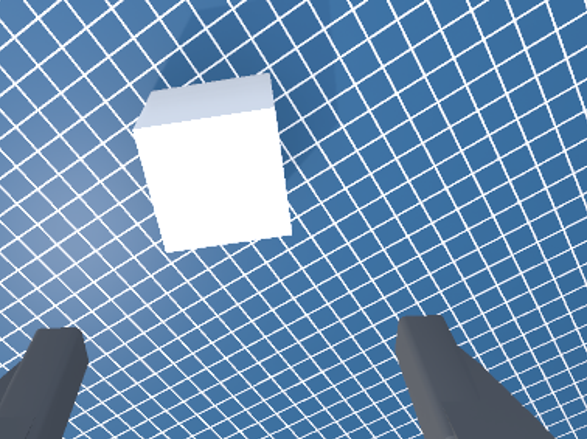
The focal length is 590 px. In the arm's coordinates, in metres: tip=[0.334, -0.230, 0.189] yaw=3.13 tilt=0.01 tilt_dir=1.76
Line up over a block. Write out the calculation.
Block: at (215, 163)
Spot straight below the gripper: (242, 163)
Error right in the image ≈ -0.011 m
Error up in the image ≈ 0.001 m
Image right, in the arm's axes = (cos(yaw), sin(yaw)) = (cos(3.13), sin(3.13)) = (-1.000, 0.012)
Image up, in the arm's axes = (-sin(yaw), cos(yaw)) = (-0.012, -1.000)
Move = error right × image right + error up × image up = -0.011 × (-1.000, 0.012) + 0.001 × (-0.012, -1.000) = (0.011, -0.001) m
New position = tip + move = (0.334, -0.230) + (0.011, -0.001) = (0.345, -0.231) m
Distance to move = √(0.011² + (-0.001)²) = 0.011 m
Lined up before the move (within 0.02 m)? 0.011 < 0.02, so yes
